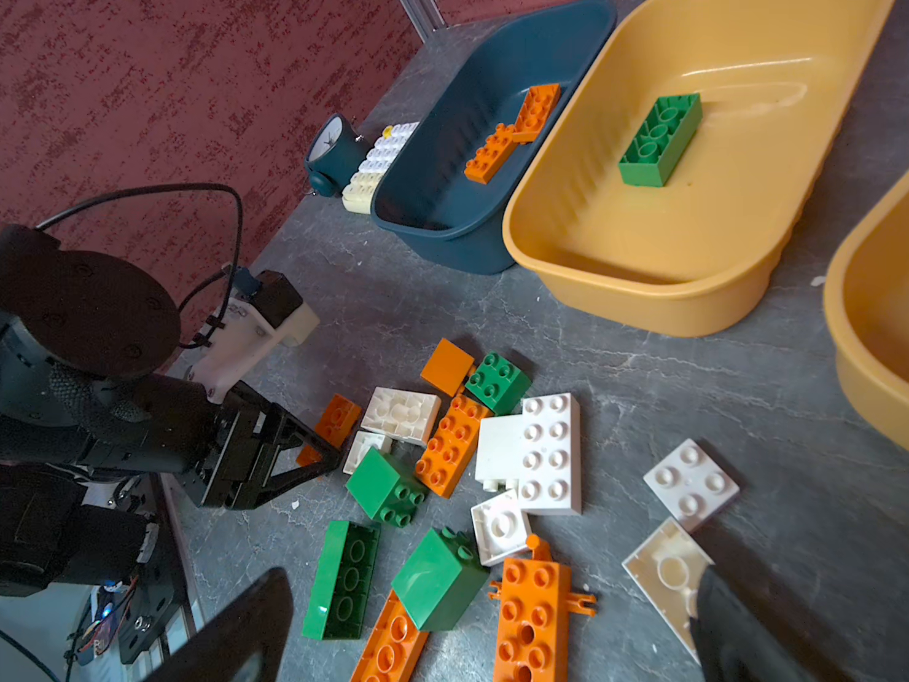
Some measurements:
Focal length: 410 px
Operator: How far forward until the jaws are level with the white plate near (x=666, y=574), in centimetres?
Robot: Around 6.4 cm forward.
Operator: How much lateral travel brings the tool tip in line with the white plate near (x=666, y=574), in centimetres?
Robot: 8.0 cm right, roughly.
